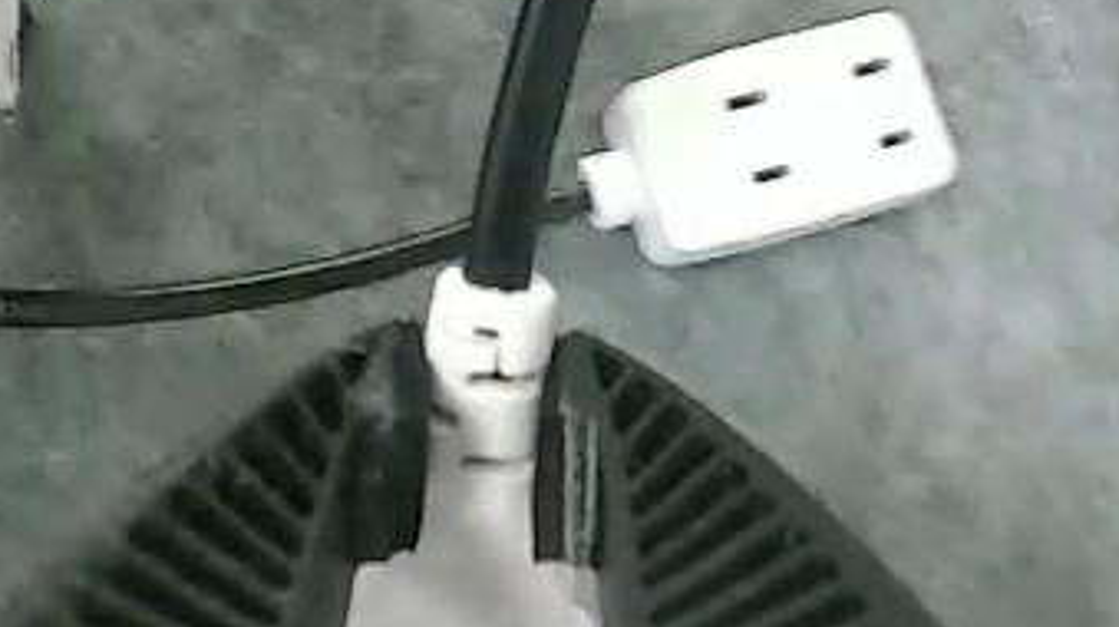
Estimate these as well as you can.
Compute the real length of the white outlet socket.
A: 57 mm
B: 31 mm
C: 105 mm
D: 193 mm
A
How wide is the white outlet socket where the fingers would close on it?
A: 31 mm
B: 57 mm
A
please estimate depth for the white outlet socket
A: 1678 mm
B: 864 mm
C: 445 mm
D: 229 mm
D
